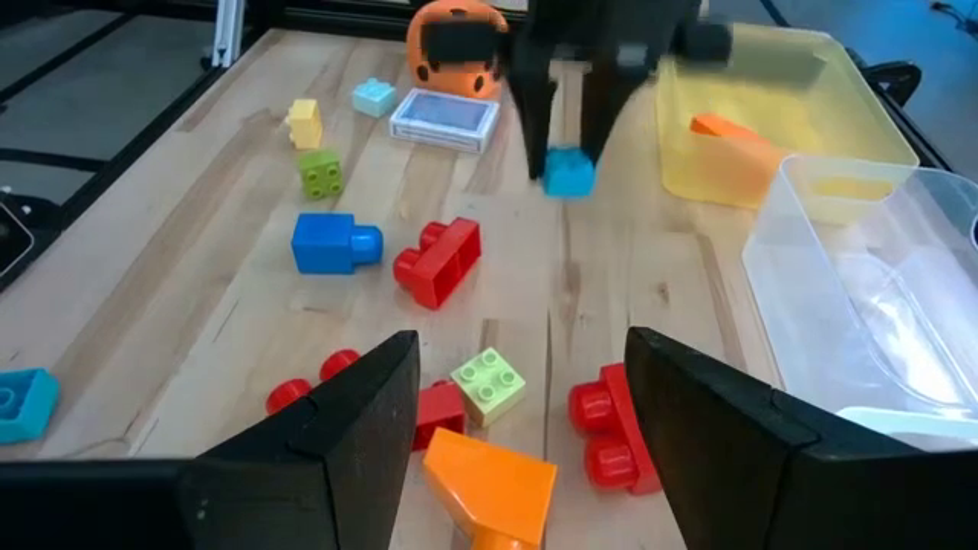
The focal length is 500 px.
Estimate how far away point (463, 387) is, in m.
0.279
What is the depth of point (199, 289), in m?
0.338
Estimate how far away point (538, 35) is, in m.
0.286
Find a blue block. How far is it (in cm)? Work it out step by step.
Pixel: (338, 245)
Endpoints: (292, 243), (382, 243)
Apparent size = 382 − 292 = 90 px
True size ≈ 6.0 cm
Distance = focal length × true size ÷ apparent size = 500 × 6.0 ÷ 90 = 33.3 cm
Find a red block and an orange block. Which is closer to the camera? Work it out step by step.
Red block: pixel (433, 268), depth ≈ 32.3 cm
Orange block: pixel (491, 482), depth ≈ 23.3 cm
Compare the depths: 23.3 < 32.3
Closer to the camera: orange block
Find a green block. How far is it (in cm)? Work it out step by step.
Pixel: (486, 379)
Endpoints: (471, 359), (505, 411)
Apparent size = √((505 − 471)² + (411 − 359)²) = 62 px
True size ≈ 3.6 cm
Distance = focal length × true size ÷ apparent size = 500 × 3.6 ÷ 62 = 29.0 cm
